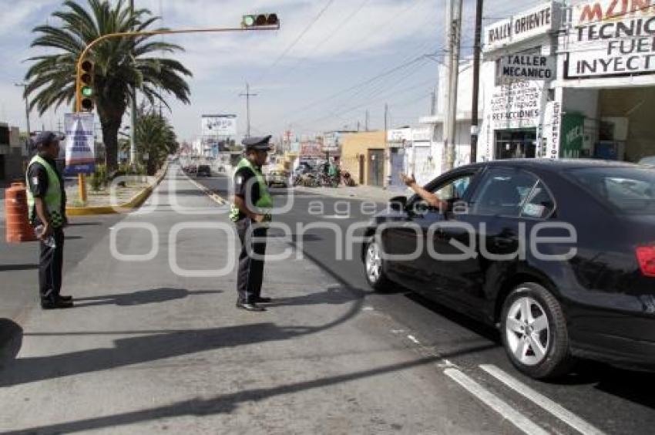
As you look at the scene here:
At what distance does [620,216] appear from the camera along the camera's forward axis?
4504 mm

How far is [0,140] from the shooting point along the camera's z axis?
57219 mm

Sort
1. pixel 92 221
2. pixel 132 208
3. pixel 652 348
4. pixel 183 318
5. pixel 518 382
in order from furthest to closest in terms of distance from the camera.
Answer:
pixel 132 208, pixel 92 221, pixel 183 318, pixel 518 382, pixel 652 348

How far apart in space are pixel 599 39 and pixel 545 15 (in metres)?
2.67

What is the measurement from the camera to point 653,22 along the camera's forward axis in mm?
17828

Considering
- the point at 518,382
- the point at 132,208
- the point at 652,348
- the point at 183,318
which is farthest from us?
the point at 132,208

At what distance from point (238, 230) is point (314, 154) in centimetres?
6577

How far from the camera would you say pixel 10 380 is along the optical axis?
4820 millimetres

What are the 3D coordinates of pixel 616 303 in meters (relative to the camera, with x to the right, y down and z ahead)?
(1.78, 0.53, 4.26)

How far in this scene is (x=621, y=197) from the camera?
4875 mm

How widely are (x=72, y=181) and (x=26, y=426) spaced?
5196 cm

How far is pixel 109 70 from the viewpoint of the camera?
29.0 m

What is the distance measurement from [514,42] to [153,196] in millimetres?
16067

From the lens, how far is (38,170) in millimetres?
6844

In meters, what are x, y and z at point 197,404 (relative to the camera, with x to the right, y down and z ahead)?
(-0.83, 1.19, 4.42)

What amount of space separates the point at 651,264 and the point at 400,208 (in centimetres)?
358

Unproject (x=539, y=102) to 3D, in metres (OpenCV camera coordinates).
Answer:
(6.87, -3.70, 22.47)

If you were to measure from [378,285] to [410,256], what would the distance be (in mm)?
1108

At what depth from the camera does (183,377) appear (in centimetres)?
493

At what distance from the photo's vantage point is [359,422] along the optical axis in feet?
13.6

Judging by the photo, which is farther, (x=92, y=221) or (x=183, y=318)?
(x=92, y=221)

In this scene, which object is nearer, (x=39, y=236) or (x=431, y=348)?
(x=431, y=348)

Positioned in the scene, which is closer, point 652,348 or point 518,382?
point 652,348
